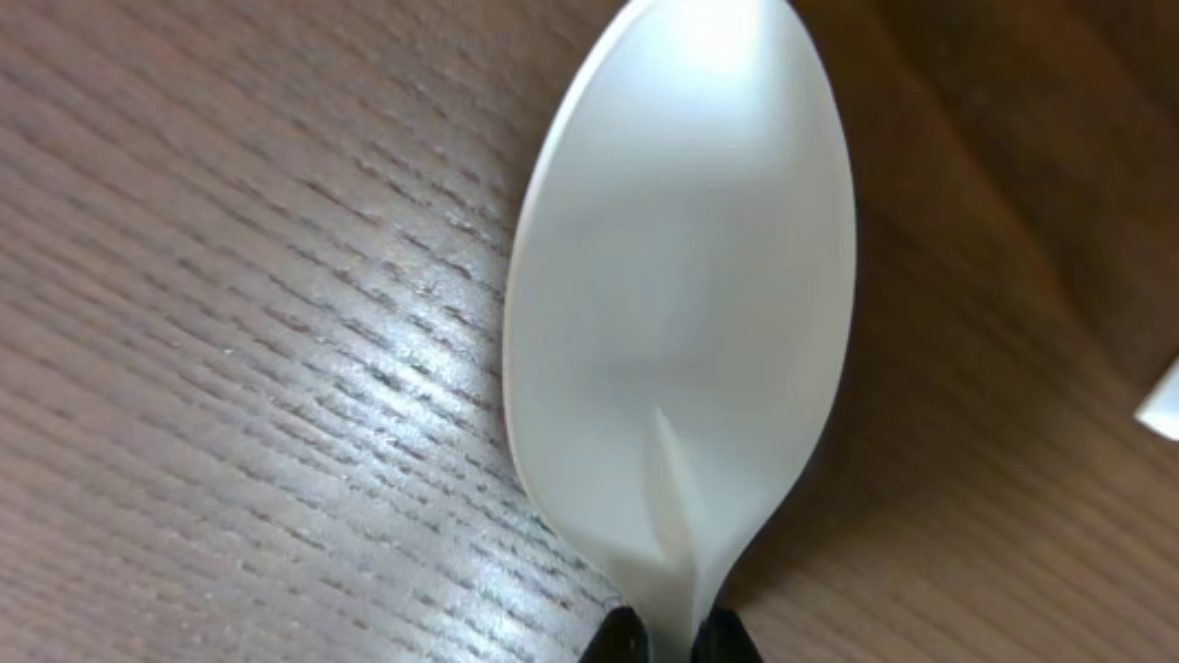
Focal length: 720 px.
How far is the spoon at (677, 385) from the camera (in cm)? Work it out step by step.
Physical span: about 4.0 cm
Edges: (504, 357), (828, 411)
Apparent span = sqrt((828 - 504)^2 + (411 - 357)^2) = 328 px
Distance = focal length * physical span / apparent span = 720 * 4.0 / 328 = 8.8 cm
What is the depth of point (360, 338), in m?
0.09
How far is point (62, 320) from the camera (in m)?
0.09
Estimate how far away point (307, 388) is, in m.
0.09
